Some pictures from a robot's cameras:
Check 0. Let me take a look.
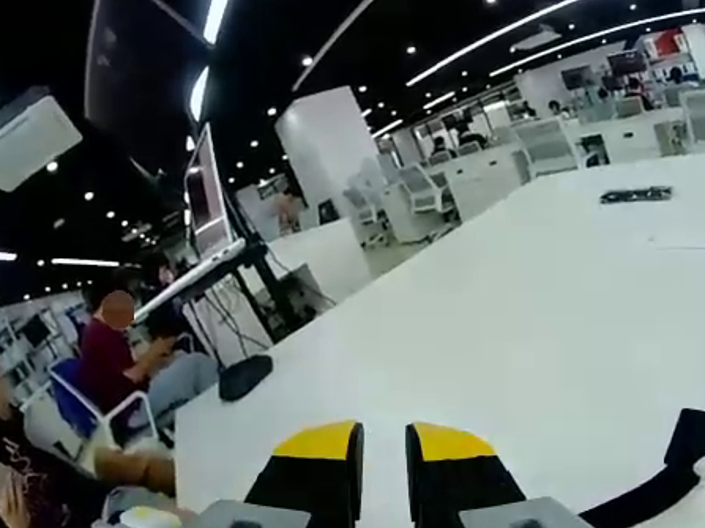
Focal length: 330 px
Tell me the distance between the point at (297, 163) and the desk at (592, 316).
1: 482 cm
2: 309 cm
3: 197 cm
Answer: 1: 482 cm
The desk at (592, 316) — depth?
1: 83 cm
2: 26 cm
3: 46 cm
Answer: 2: 26 cm
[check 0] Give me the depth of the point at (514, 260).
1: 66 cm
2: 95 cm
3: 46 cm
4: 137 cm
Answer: 3: 46 cm
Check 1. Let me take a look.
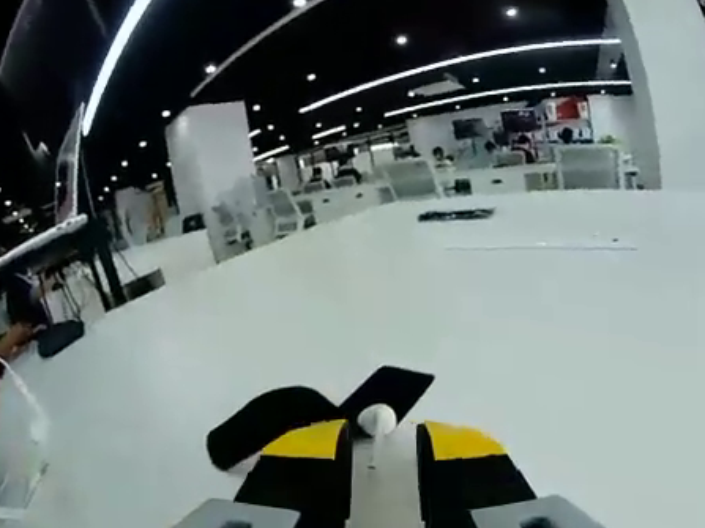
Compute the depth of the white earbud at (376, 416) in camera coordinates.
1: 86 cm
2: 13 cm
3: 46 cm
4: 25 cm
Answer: 2: 13 cm
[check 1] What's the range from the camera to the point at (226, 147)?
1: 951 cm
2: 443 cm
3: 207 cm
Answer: 2: 443 cm
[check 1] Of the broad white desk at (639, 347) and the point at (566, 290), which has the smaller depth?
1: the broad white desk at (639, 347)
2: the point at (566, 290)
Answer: 1: the broad white desk at (639, 347)
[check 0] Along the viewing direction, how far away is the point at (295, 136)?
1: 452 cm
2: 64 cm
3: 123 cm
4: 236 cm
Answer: 1: 452 cm
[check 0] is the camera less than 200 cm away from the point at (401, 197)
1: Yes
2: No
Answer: 2: No
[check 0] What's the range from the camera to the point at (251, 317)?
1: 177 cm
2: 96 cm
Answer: 1: 177 cm
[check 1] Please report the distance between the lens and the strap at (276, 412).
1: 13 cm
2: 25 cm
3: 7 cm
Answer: 1: 13 cm
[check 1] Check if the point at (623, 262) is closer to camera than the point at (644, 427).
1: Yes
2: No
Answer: 2: No
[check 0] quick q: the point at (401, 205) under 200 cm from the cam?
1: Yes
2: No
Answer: 2: No
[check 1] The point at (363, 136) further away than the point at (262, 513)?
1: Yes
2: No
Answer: 1: Yes
